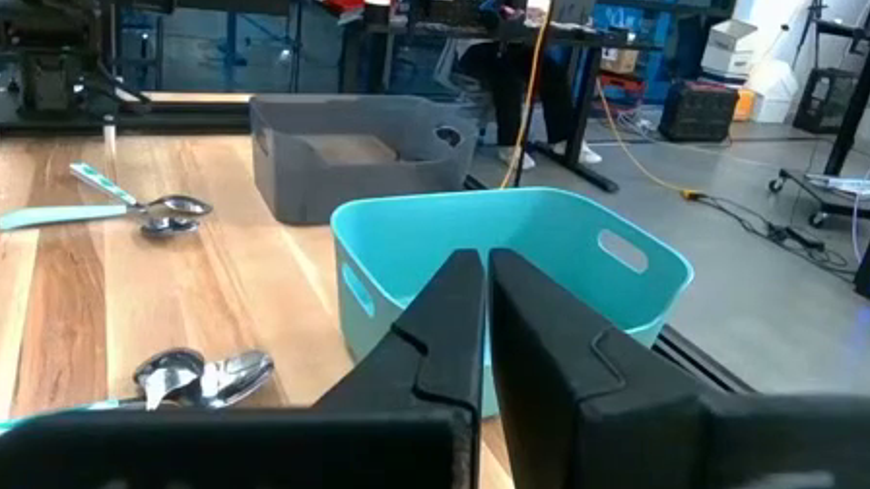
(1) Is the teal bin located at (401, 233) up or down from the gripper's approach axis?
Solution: down
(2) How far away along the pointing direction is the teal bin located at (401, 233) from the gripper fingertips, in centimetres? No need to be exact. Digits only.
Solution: 28
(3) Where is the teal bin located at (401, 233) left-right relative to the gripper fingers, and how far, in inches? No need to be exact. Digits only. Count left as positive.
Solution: 1
